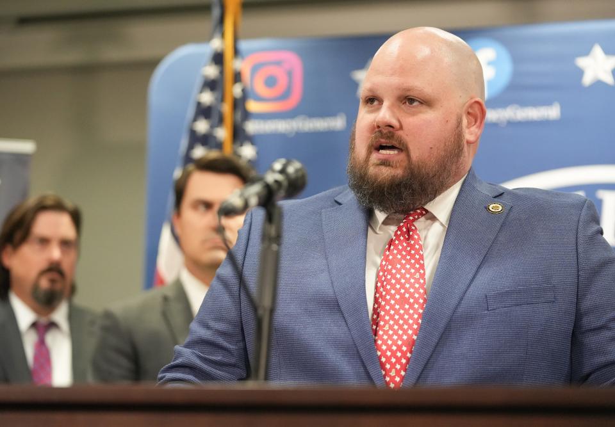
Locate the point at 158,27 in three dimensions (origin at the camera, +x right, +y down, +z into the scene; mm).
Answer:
(-1145, -1434, 13031)

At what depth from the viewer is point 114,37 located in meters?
13.4

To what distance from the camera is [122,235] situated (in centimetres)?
1359

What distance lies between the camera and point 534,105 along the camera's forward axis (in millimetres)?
8328

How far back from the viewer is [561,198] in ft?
15.3

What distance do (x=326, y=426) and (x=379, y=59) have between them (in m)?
2.49

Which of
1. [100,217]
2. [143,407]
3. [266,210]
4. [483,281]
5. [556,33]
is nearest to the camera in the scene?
[143,407]

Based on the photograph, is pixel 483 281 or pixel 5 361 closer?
pixel 483 281

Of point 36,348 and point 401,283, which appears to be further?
point 36,348

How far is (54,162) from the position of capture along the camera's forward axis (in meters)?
13.8

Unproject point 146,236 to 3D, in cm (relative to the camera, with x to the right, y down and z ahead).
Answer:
(-87, 12, 913)

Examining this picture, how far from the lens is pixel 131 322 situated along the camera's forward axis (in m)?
7.71

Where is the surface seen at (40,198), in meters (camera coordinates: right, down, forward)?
(-1.55, -0.09, 9.80)

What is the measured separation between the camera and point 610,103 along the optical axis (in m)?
8.10

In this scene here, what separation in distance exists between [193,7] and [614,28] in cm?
528

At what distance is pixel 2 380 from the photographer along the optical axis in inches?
348

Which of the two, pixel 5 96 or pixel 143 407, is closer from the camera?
pixel 143 407

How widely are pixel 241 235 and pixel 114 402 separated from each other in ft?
7.57

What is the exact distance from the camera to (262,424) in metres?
2.42

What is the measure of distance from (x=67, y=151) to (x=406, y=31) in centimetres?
928

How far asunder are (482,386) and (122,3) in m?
10.8

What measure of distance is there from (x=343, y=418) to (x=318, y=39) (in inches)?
265

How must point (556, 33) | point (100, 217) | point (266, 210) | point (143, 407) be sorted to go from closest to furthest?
point (143, 407), point (266, 210), point (556, 33), point (100, 217)
